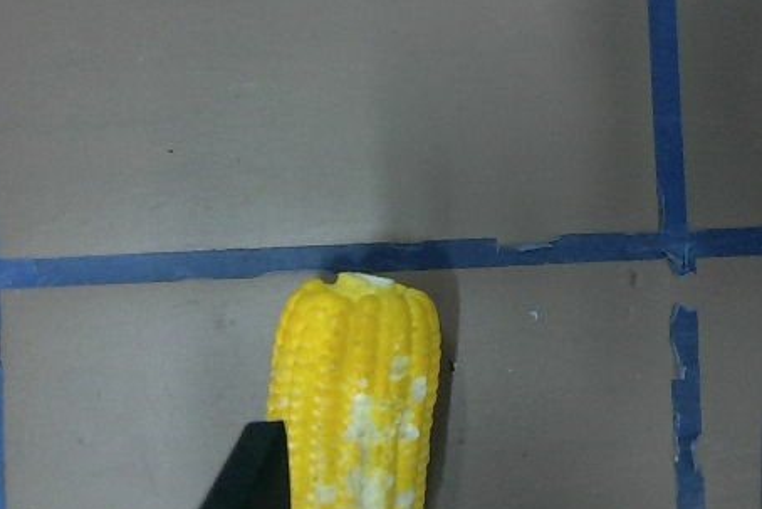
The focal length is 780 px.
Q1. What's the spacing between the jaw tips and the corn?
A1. Approximately 0.067 metres

